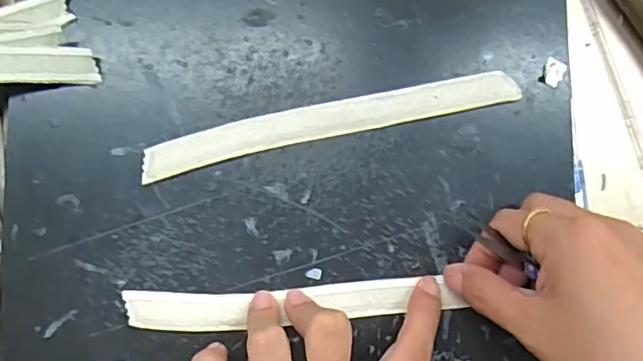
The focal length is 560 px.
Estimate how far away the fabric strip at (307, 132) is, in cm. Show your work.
Edge pixels: (143, 164), (512, 80)
Real size ~ 20.3 cm
Apparent size = sqrt((512 - 143)**2 + (164 - 80)**2) = 378 px
Distance = focal length * real size / apparent size = 560 * 20.3 / 378 = 30.1 cm
